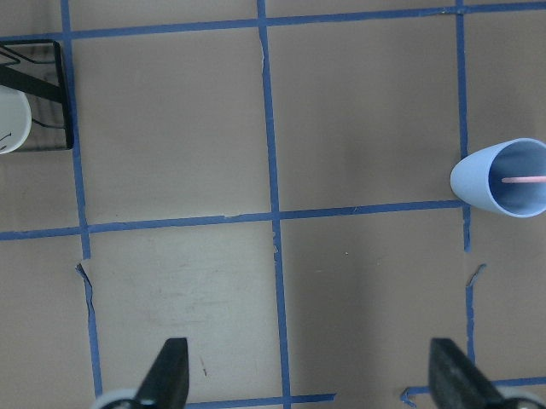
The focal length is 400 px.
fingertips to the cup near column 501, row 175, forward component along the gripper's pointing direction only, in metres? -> About 0.327 m.
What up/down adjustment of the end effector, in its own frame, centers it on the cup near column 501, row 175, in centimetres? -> 5.9 cm up.
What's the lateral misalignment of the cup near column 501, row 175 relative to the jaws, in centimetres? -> 25.7 cm to the right.
